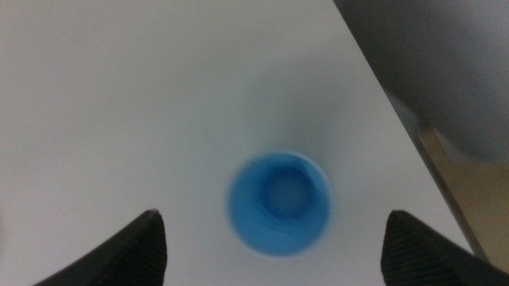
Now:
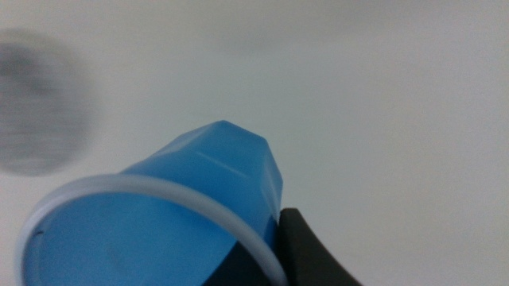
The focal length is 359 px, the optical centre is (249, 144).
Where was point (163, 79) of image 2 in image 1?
[38, 193]
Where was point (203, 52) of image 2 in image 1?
[58, 166]
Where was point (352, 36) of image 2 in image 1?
[145, 121]
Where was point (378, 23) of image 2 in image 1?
[158, 108]
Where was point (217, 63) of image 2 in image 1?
[68, 170]
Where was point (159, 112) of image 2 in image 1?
[41, 216]
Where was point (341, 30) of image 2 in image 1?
[137, 121]
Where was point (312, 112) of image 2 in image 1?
[138, 180]
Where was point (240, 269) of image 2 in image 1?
on the gripper
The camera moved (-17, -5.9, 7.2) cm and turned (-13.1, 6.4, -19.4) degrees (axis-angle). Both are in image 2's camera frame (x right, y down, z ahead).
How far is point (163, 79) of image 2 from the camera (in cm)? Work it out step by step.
In image 1: (38, 193)
Lens distortion: small
Corrected for the turn = (38, 193) rotated by (13.1, -6.4, 19.4) degrees = (-15, 25)
Disparity in x = -15 - 163 = -178 px
Pixels from centre = -15 - 249 = -264 px
Depth = (focal length · move right - pixels from centre · move ahead) / disparity = (359 · (-17) - (-264) · 7.2) / (-178) = (-6103 - (-1900.8)) / (-178) = -4202.2 / (-178) = 23.6 cm
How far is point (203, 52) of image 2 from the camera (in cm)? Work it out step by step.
In image 1: (58, 166)
Lens distortion: small
Corrected for the turn = (58, 166) rotated by (13.1, -6.4, 19.4) degrees = (14, 4)
Disparity in x = 14 - 203 = -189 px
Pixels from centre = 14 - 249 = -235 px
Depth = (focal length · move right - pixels from centre · move ahead) / disparity = (359 · (-17) - (-235) · 7.2) / (-189) = (-6103 - (-1692)) / (-189) = -4411 / (-189) = 23.3 cm
